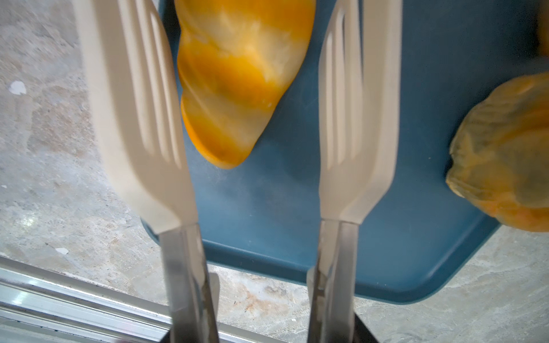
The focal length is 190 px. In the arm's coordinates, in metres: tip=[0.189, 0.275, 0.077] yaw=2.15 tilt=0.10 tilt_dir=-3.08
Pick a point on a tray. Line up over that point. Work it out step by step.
Tray: pixel (469, 42)
Going straight down, the gripper lands at: (258, 223)
Gap right in the picture ≈ 0.122 m
Gap up in the picture ≈ 0.113 m
Picture right, in the arm's axes = (cos(yaw), sin(yaw)) = (cos(2.15), sin(2.15)) = (-0.547, 0.837)
Picture up, in the arm's axes = (-sin(yaw), cos(yaw)) = (-0.837, -0.547)
Move = gap right × picture right + gap up × picture up = 0.122 × (-0.547, 0.837) + 0.113 × (-0.837, -0.547) = (-0.161, 0.040) m
New position = tip + move = (0.189, 0.275) + (-0.161, 0.040) = (0.028, 0.315) m
Distance to move = √((-0.161)² + 0.040²) = 0.166 m
Lined up before the move (within 0.02 m)? 0.166 ≥ 0.02, so no
